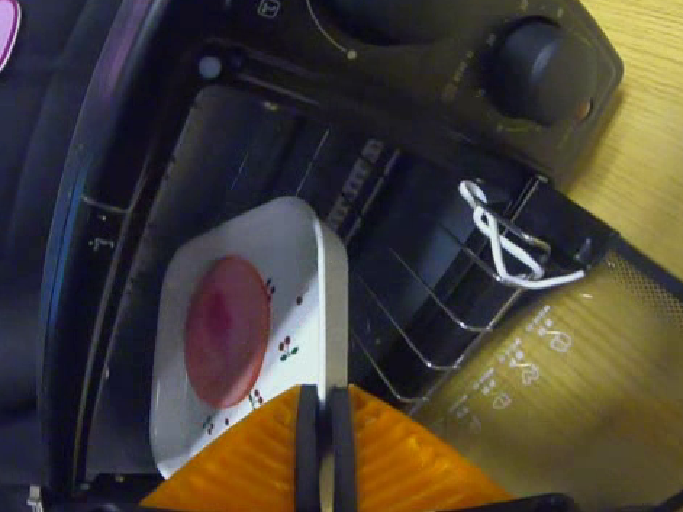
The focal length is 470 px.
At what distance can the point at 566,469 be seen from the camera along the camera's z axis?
181 mm

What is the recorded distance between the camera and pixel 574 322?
19.2 centimetres

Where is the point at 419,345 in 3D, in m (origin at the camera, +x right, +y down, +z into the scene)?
(0.035, 0.047, 0.209)

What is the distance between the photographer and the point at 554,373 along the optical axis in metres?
0.196

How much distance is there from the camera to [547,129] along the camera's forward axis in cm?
16.2

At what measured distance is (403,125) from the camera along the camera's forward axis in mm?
130

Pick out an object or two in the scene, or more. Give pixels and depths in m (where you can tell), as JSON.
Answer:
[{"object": "white rectangular plate", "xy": [289, 264]}, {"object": "glass door", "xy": [625, 382]}, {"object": "smaller knob", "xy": [544, 68], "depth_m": 0.124}, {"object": "black toaster oven", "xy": [260, 134]}, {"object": "wire rack", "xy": [461, 328]}]

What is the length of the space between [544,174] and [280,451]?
0.491 ft

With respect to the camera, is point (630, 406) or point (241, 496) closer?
point (241, 496)

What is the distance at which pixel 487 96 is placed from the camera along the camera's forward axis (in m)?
0.137

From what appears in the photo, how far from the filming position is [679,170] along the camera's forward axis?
6.43 inches

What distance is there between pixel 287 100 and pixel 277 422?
9.8 centimetres

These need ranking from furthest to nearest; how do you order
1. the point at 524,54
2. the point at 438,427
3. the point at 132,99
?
1. the point at 438,427
2. the point at 524,54
3. the point at 132,99

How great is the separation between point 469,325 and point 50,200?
60.8 cm

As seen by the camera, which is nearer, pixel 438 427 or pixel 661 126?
pixel 661 126

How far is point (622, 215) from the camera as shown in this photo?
18.6 centimetres

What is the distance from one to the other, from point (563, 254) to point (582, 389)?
0.241ft

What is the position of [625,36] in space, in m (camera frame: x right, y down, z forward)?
(0.144, -0.119, 0.181)
